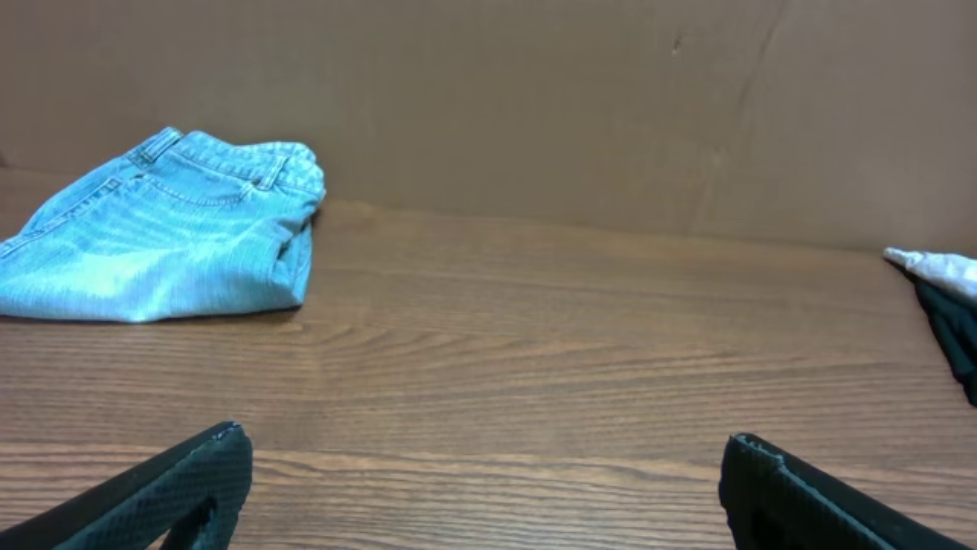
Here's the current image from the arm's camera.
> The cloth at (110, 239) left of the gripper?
yes
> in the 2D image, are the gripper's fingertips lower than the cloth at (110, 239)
Yes.
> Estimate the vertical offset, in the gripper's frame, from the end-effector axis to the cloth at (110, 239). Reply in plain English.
In the gripper frame, the vertical correction needed to align with the cloth at (110, 239) is 7.9cm down.
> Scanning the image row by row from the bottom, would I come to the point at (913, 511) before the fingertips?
Yes.
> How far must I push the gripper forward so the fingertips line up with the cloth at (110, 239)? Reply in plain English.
The approach depth from the fingertips to the cloth at (110, 239) is about 30.7cm.
